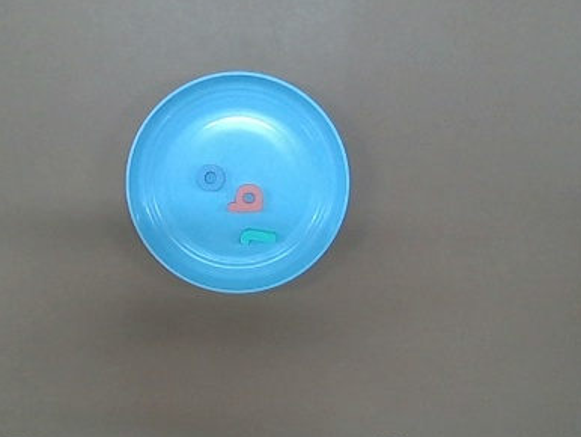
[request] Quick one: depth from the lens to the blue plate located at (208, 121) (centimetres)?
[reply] 52.0 centimetres.
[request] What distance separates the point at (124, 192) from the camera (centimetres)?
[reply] 53.0 centimetres.
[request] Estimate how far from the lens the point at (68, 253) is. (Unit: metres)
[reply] 0.535 metres.
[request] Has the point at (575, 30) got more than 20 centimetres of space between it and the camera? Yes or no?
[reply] Yes.
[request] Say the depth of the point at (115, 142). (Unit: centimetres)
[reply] 52.0 centimetres.
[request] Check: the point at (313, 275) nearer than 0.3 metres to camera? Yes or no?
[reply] No.
